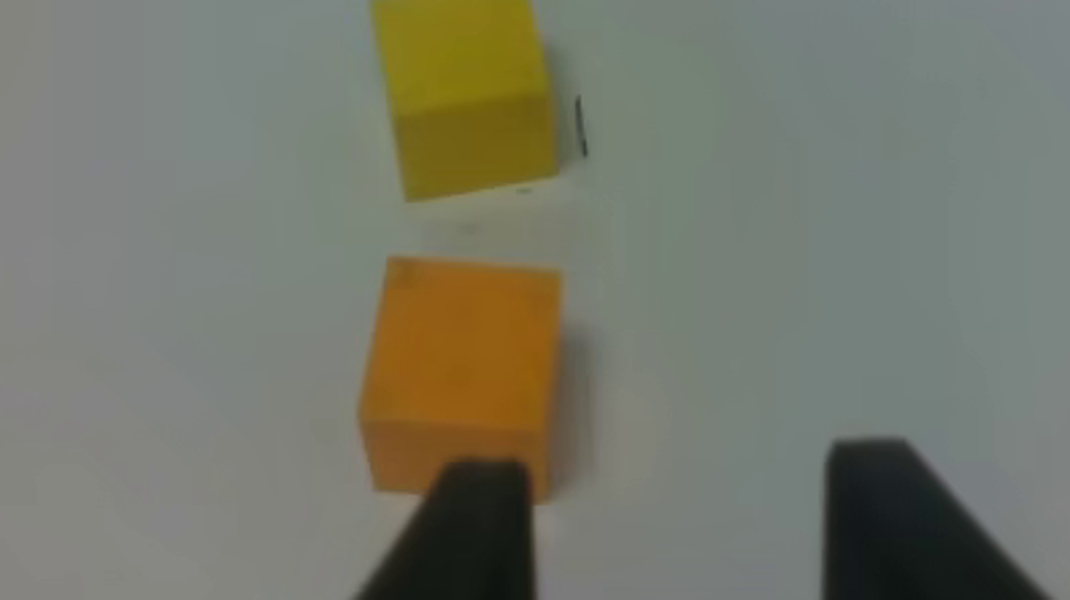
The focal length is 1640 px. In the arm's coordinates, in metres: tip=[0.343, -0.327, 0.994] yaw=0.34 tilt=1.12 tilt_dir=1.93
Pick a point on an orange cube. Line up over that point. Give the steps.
Orange cube: at (460, 374)
Where the gripper would land: below the picture
Gap right in the picture ≈ -0.034 m
Gap up in the picture ≈ 0.140 m
Picture right, in the arm's axes = (cos(yaw), sin(yaw)) = (cos(0.34), sin(0.34)) = (0.943, 0.333)
Picture up, in the arm's axes = (-sin(yaw), cos(yaw)) = (-0.333, 0.943)
Move = gap right · picture right + gap up · picture up = -0.034 · (0.943, 0.333) + 0.140 · (-0.333, 0.943) = (-0.079, 0.121) m
Goal = tip + move = (0.343, -0.327) + (-0.079, 0.121) = (0.264, -0.206) m
Length of the move = √((-0.079)² + 0.121²) = 0.145 m
Lined up already (within 0.02 m)? 0.145 ≥ 0.02, so no
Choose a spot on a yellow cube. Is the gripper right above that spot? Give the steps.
Yellow cube: at (460, 85)
Where the gripper would land: below the picture
Gap right in the picture ≈ -0.037 m
Gap up in the picture ≈ 0.220 m
Picture right, in the arm's axes = (cos(yaw), sin(yaw)) = (cos(0.34), sin(0.34)) = (0.943, 0.333)
Picture up, in the arm's axes = (-sin(yaw), cos(yaw)) = (-0.333, 0.943)
Move = gap right · picture right + gap up · picture up = -0.037 · (0.943, 0.333) + 0.220 · (-0.333, 0.943) = (-0.108, 0.195) m
Goal = tip + move = (0.343, -0.327) + (-0.108, 0.195) = (0.235, -0.132) m
Length of the move = √((-0.108)² + 0.195²) = 0.223 m
Lined up (within 0.02 m)? 0.223 ≥ 0.02, so no
